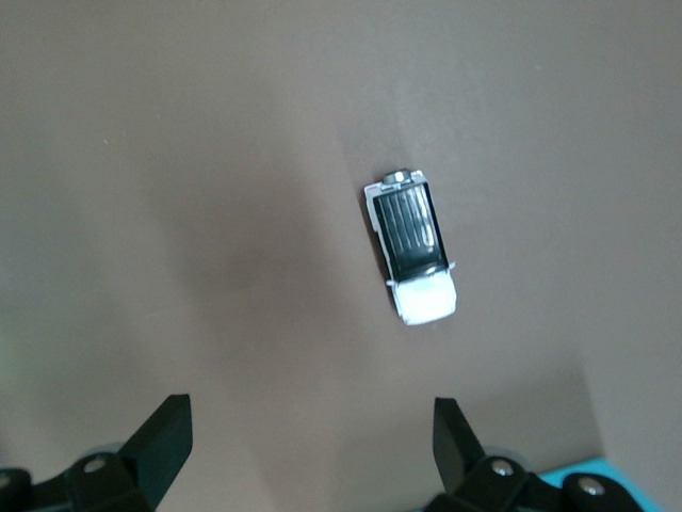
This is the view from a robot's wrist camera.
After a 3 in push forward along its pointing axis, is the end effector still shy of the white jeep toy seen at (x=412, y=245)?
Yes

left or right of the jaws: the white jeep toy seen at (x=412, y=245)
right

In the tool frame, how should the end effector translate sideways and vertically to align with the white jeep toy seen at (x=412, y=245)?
2.7 in right and 1.9 in up

